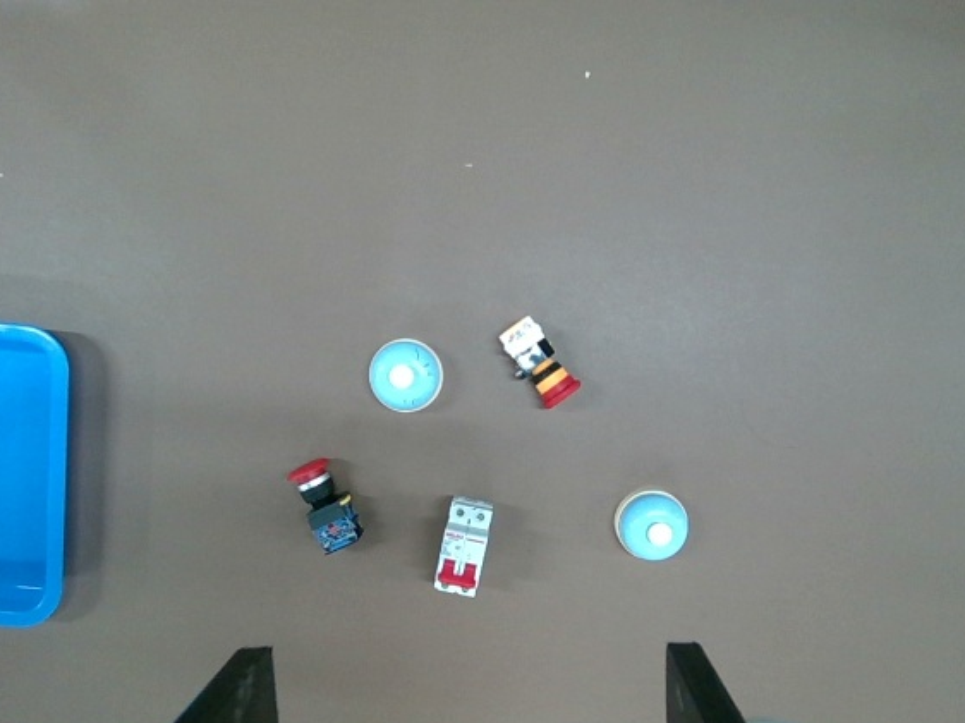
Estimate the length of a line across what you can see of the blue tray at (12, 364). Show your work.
Physical size ≈ 26.1 cm
Edges: (14, 325), (14, 625)
Size in the image = 625 - 325 = 300 px
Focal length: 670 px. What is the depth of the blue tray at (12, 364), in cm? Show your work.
Depth = focal length × physical size / size in the image = 670 × 26.1 / 300 = 58.3 cm
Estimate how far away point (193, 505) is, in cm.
59.4
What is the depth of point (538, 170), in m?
0.570
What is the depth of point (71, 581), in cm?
60.0
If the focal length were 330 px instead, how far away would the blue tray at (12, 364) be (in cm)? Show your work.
Depth = focal length × physical size / size in the image = 330 × 26.1 / 300 = 28.7 cm
